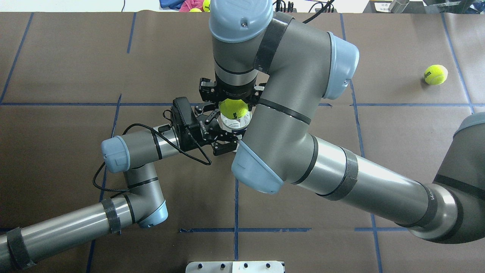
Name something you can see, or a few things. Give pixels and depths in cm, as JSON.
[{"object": "blue cloth", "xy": [175, 4], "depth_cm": 117.3}, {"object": "small metal cup", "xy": [395, 6], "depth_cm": 107.7}, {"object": "pink cloth", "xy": [192, 4], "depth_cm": 115.9}]
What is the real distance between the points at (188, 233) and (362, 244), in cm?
48.9
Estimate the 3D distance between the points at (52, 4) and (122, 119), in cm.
77.5
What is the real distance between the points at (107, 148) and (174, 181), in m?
0.294
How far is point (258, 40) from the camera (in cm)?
32.3
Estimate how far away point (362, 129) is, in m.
0.866
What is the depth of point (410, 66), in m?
0.956
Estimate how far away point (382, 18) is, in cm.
103.4
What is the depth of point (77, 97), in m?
0.898
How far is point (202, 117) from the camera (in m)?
0.654
